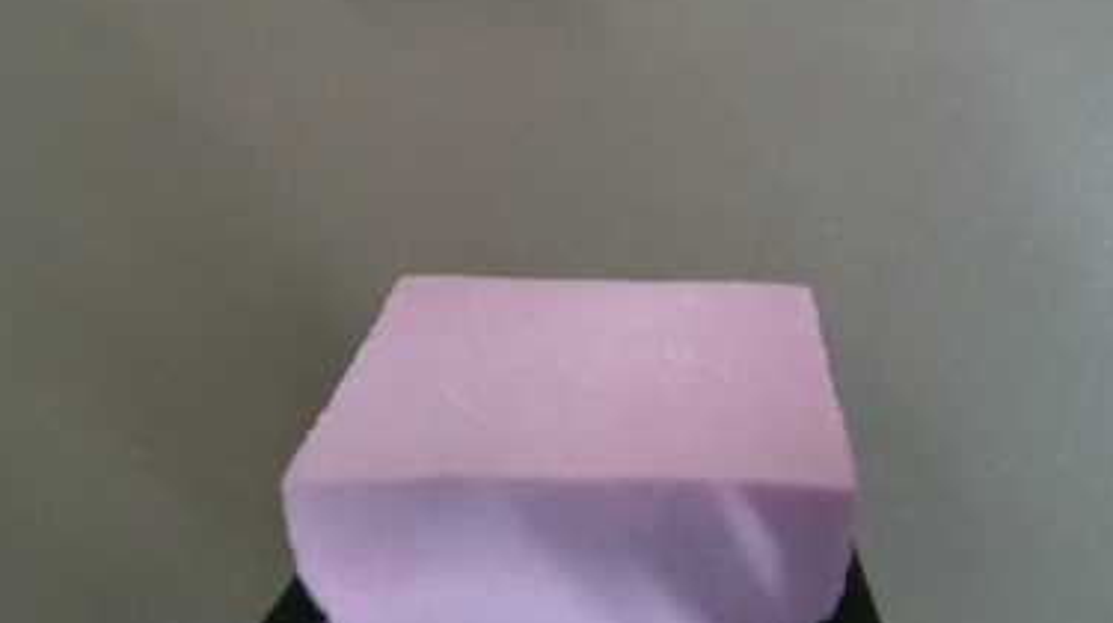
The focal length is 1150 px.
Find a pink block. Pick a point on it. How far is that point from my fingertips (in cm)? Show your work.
Where the fingertips would meet: at (590, 616), depth ≈ 16.4 cm
Pink block: at (571, 496), depth ≈ 12.2 cm
Ahead = object depth - fingertip depth = 12.2 - 16.4 = -4.2 cm
Right of the fingertips ≈ 0.1 cm
Down from the fingertips ≈ -2.9 cm
Distance = √(ahead² + right² + down²) = √((-4.2)² + 0.1² + (-2.9)²) = 5.1 cm
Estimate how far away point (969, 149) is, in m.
0.347
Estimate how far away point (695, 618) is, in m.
0.125
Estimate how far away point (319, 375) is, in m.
0.401
